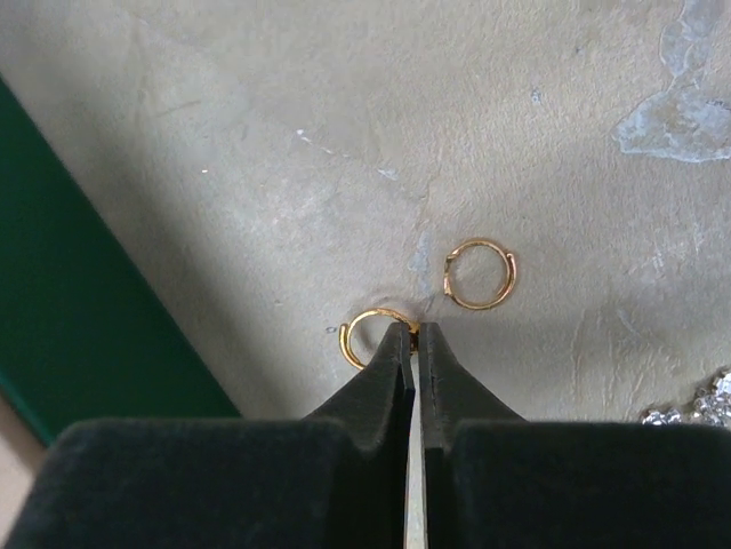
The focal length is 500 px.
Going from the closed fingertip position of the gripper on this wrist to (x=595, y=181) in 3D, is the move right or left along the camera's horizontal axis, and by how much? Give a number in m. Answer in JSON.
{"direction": "right", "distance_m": 0.050}

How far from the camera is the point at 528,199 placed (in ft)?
0.456

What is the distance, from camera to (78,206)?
0.520ft

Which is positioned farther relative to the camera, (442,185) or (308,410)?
(308,410)

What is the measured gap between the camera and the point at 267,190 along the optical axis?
0.502 ft

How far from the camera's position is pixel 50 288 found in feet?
0.448

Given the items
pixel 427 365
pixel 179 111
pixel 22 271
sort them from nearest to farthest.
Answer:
pixel 427 365
pixel 22 271
pixel 179 111

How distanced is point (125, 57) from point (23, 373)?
3.57 inches

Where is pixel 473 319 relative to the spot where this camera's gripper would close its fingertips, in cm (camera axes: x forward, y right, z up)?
(0.3, 1.8, 0.4)

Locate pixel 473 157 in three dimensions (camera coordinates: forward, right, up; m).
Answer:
(0.139, 0.031, 0.033)

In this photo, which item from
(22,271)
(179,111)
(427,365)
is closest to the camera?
(427,365)

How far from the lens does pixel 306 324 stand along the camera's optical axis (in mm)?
162

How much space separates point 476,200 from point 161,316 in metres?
0.106

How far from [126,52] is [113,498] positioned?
0.151 m

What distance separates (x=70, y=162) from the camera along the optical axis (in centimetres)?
16.3

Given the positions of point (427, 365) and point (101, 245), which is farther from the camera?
point (101, 245)

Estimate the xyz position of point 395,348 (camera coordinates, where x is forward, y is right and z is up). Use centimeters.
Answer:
(11.8, 0.8, -1.8)

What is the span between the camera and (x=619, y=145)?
131 millimetres

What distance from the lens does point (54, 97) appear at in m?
0.158

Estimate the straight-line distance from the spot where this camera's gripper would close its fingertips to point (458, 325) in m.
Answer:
0.015

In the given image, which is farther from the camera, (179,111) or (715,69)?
(179,111)

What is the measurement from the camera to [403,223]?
0.485 ft

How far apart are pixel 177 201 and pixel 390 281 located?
70 millimetres

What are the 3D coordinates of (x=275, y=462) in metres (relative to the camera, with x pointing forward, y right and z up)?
(0.033, -0.006, -0.012)

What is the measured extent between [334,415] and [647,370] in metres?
0.113

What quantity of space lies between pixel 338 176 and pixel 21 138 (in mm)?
91

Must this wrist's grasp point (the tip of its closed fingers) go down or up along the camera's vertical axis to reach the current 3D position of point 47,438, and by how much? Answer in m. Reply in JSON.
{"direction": "down", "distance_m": 0.019}
